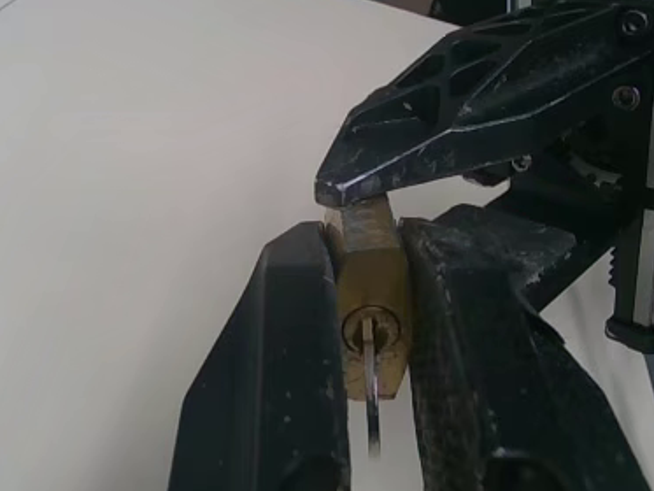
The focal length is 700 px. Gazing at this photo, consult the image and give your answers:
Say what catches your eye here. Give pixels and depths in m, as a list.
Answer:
- key [374,379]: 0.095 m
- brass padlock [370,311]: 0.093 m

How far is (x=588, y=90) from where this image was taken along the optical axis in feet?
0.386

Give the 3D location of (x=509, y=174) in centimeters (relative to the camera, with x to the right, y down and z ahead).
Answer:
(4.1, -1.6, 15.6)

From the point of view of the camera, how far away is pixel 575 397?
67 mm

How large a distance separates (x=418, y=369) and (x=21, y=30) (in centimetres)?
41.0

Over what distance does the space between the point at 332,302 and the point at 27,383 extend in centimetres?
19.6

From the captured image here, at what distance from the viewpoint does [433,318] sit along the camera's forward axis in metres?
0.079

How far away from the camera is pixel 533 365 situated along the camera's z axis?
6.9 centimetres

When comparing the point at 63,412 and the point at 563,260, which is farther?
the point at 63,412

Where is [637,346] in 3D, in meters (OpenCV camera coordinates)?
(0.066, 0.022, 0.153)

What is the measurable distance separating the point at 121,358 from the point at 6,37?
0.253 m

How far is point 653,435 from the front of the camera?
30.3 centimetres

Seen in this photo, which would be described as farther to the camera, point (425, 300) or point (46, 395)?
point (46, 395)

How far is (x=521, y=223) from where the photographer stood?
0.483 feet

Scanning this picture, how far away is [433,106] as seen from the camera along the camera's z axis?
10.5 cm

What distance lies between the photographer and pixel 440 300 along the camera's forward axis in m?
0.077

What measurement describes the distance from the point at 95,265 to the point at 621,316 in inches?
8.16

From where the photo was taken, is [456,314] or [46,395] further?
[46,395]
